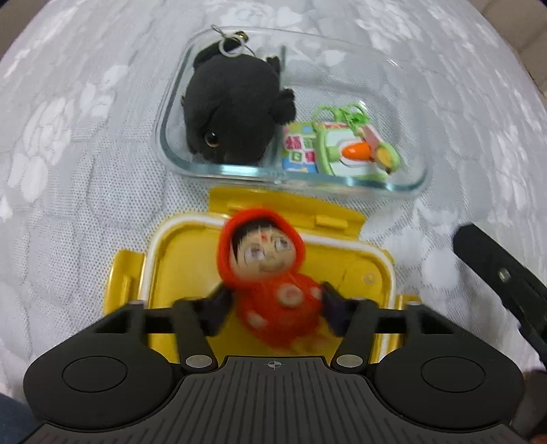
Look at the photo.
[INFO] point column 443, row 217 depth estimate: 8.0 inches
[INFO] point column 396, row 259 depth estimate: 7.5 inches
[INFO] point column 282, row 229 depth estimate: 5.1 inches
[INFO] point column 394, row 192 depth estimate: 5.8 inches
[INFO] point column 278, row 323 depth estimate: 4.7 inches
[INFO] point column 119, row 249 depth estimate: 6.5 inches
